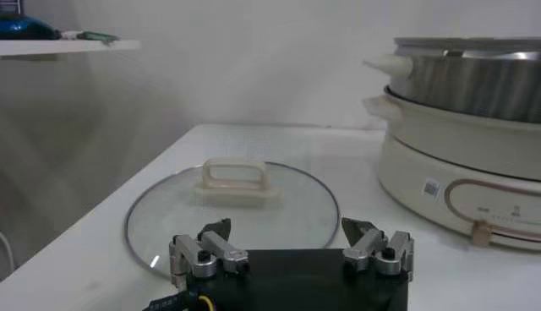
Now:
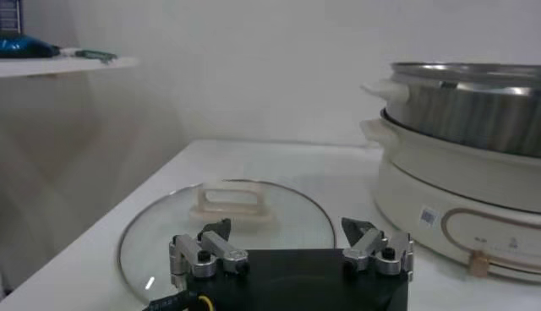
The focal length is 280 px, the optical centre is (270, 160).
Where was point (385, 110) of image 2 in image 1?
[388, 85]
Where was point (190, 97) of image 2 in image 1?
[192, 80]
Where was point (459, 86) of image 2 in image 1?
[465, 54]
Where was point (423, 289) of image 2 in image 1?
[425, 259]
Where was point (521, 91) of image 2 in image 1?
[529, 56]
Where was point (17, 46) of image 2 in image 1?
[18, 26]
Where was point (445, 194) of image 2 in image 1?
[448, 166]
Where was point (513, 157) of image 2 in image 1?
[518, 124]
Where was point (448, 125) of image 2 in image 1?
[452, 95]
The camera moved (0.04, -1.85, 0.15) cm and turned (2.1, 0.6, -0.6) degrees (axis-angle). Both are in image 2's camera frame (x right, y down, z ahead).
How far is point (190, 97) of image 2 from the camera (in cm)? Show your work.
Same point in image 1: (192, 80)
Lens distortion: small
With the camera's turn undone = (192, 80) rotated by (-2.1, -0.6, 0.6) degrees = (190, 90)
Parallax in y = 90 − 97 = -7 px, too small to triangulate
Depth by eye ≈ 75.6 cm
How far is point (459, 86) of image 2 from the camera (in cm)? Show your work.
Same point in image 1: (465, 54)
Lens distortion: small
With the camera's turn undone = (465, 54) rotated by (-2.1, -0.6, 0.6) degrees = (459, 68)
Parallax in y = 68 − 86 = -18 px
Pixels from centre = 68 − 160 = -92 px
Depth = (focal length × move down − pixels from centre × move ahead) / parallax = (280 × (-1.85) − (-92) × 0.15) / (-18) = (-518 − (-13.8)) / (-18) = -504.2 / (-18) = 28.0 cm
